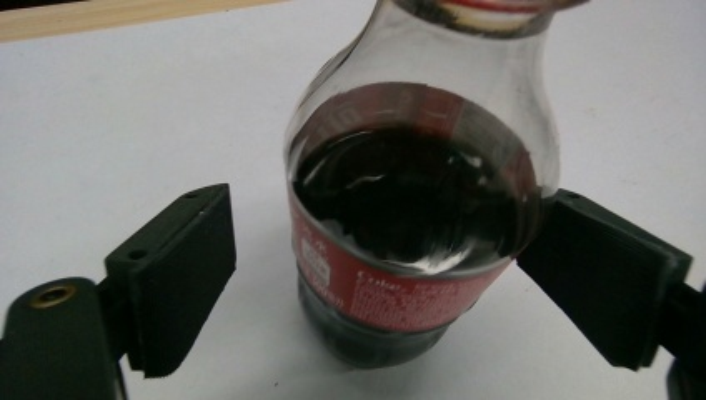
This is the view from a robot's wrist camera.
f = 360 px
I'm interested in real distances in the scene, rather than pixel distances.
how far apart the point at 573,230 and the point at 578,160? 6.9 in
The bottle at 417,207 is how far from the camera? 3.0 in
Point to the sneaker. no sneaker in this image
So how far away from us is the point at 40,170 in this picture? 7.9 in
